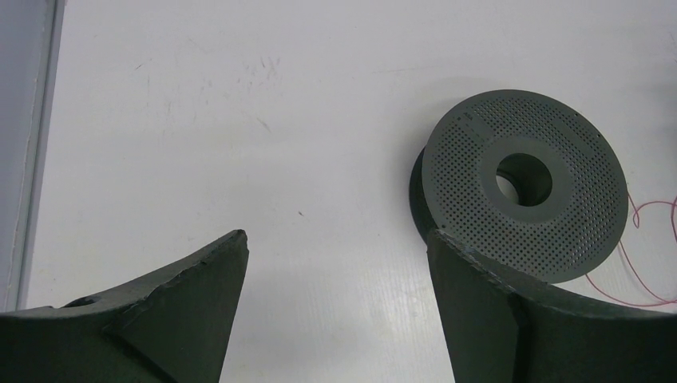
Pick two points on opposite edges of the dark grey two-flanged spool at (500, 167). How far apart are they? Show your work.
Actual span ≈ 19.8 cm
Opposite edges: (432, 133), (622, 228)
Apparent span = √((622 - 432)² + (228 - 133)²) = 212 px
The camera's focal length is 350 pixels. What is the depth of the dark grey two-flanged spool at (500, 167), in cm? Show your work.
Distance = focal length × actual span / apparent span = 350 × 19.8 / 212 = 32.7 cm
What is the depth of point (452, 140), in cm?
34.9
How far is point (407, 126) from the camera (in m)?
0.428
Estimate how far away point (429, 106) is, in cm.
43.6
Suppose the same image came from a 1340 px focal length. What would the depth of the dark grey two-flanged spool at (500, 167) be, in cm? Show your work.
Distance = focal length × actual span / apparent span = 1340 × 19.8 / 212 = 125.2 cm
